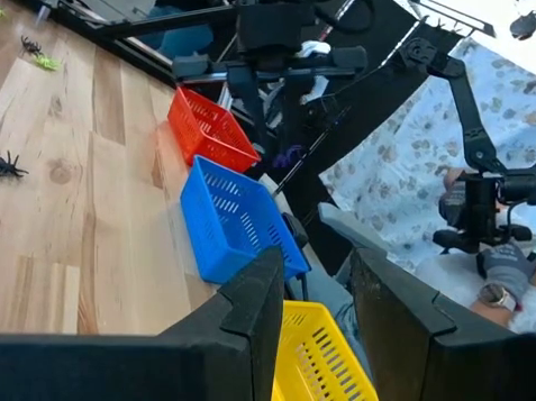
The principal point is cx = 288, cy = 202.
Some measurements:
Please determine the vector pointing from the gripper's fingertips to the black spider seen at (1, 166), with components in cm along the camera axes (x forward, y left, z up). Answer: 19.0, 24.9, 4.9
